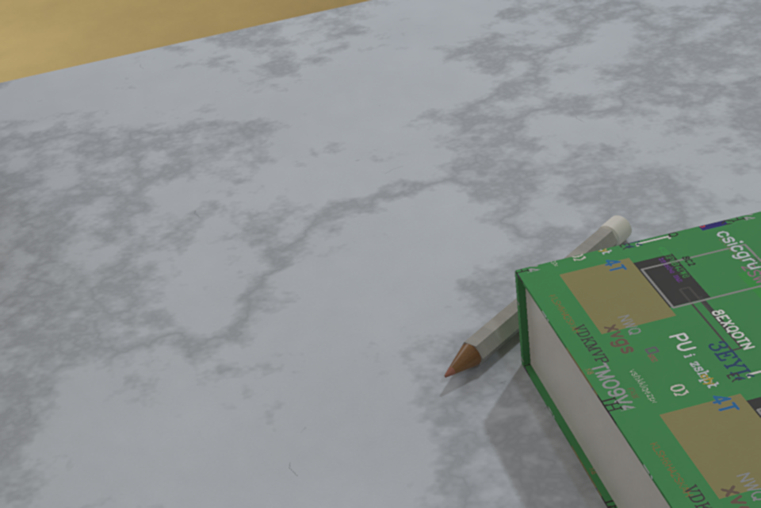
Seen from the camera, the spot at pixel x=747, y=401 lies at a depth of 29.6 centimeters.
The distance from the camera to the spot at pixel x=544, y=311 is 33.5 centimeters.
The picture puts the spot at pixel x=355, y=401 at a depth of 36.6 centimeters.
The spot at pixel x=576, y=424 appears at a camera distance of 33.6 centimeters.
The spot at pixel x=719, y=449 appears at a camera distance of 28.3 centimeters.
